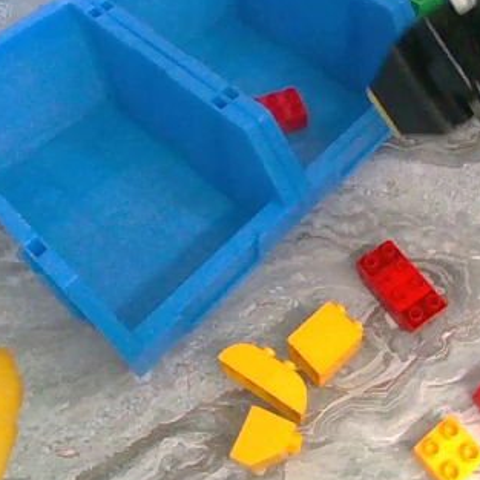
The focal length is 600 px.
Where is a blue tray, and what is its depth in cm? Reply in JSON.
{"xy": [105, 128], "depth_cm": 52.2}
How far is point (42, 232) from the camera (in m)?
0.463
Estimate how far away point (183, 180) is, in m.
0.492
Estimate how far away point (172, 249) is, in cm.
45.7
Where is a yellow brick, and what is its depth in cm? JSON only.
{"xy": [448, 451], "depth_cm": 35.9}
